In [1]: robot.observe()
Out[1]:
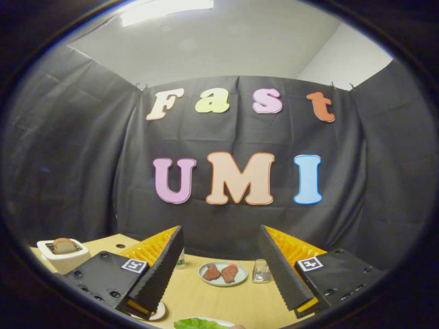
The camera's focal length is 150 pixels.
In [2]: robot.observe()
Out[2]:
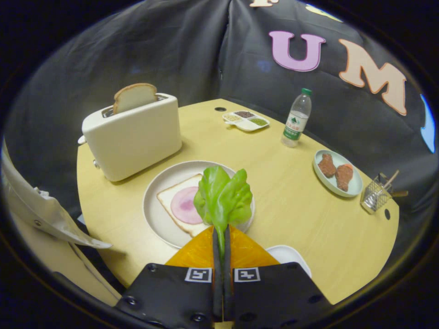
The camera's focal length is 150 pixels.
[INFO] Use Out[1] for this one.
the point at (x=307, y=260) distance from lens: 59 millimeters
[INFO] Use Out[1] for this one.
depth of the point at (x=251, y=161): 787 millimeters
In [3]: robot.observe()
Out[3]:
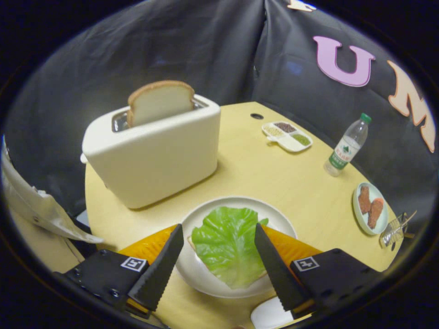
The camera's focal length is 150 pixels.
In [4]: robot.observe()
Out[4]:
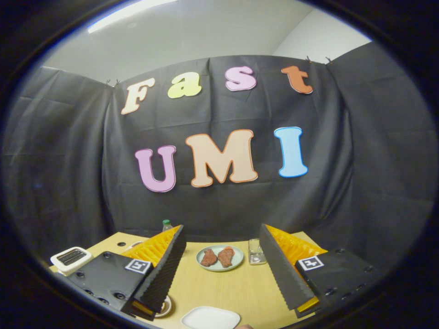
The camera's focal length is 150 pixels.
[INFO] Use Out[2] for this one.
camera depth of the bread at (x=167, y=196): 259 millimeters
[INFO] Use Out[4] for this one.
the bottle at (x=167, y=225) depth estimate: 541 millimeters
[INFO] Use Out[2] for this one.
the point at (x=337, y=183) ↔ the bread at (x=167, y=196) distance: 446 millimeters
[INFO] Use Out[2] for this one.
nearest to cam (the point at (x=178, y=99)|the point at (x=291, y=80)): the point at (x=291, y=80)
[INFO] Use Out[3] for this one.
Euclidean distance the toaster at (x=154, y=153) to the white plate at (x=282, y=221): 242 millimeters
